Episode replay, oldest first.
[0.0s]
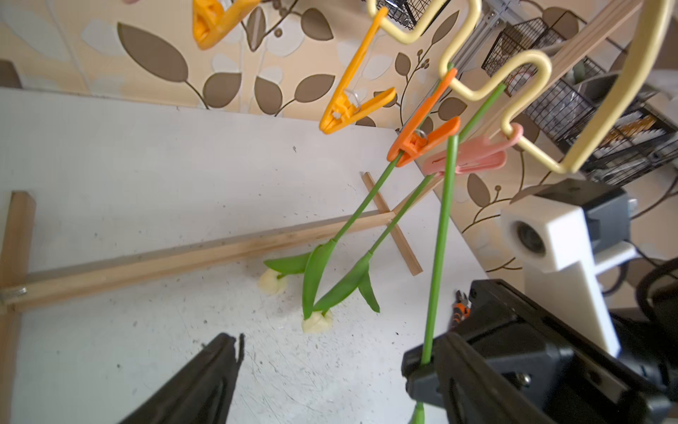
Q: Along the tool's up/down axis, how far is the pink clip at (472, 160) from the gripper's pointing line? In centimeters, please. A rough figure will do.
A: Up: 4 centimeters
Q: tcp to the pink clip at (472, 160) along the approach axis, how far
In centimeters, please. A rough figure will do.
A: 11 centimeters
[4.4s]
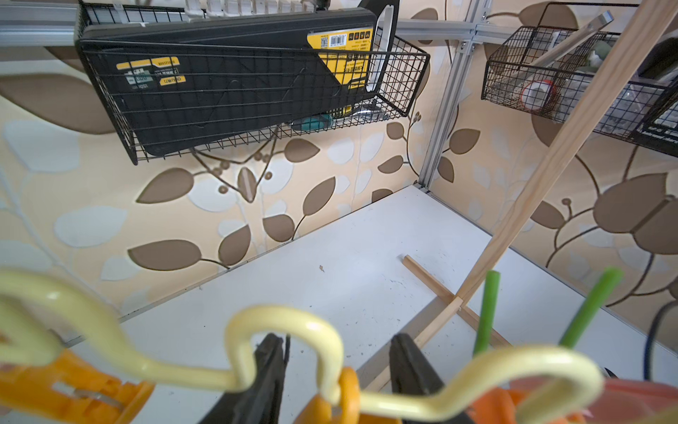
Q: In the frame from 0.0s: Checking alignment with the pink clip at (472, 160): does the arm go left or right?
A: Right
